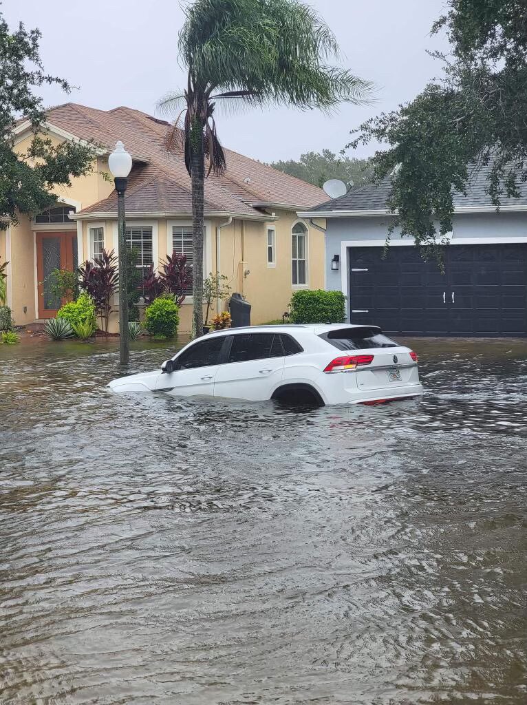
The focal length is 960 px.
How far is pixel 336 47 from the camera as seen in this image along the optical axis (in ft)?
78.6

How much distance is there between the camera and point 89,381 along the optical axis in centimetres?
1714

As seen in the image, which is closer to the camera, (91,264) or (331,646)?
(331,646)

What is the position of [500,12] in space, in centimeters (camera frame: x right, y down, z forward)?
(348, -499, 1415)

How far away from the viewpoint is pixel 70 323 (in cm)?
2683

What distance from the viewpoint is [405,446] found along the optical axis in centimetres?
1050

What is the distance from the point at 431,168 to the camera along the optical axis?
15703 millimetres

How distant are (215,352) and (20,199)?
37.2ft

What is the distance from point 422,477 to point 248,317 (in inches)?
695

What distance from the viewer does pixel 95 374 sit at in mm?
18281

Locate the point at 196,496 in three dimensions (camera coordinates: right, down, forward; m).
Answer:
(-0.58, 1.25, 8.37)

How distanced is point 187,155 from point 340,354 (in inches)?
544

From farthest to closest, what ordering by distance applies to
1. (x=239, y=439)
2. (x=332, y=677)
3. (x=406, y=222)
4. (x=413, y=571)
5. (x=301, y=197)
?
1. (x=301, y=197)
2. (x=406, y=222)
3. (x=239, y=439)
4. (x=413, y=571)
5. (x=332, y=677)

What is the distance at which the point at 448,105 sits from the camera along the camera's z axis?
51.5 feet

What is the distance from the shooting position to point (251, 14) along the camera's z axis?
2294cm

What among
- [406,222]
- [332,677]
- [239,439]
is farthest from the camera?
[406,222]

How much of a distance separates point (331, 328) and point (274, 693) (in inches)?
336

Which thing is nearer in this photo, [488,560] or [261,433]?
[488,560]

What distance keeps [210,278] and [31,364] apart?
9260mm

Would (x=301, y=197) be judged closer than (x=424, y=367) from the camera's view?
No

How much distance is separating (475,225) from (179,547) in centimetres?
2044

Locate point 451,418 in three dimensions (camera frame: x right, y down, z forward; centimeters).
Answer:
(245, 85, 1252)

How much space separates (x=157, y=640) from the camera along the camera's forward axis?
5035mm
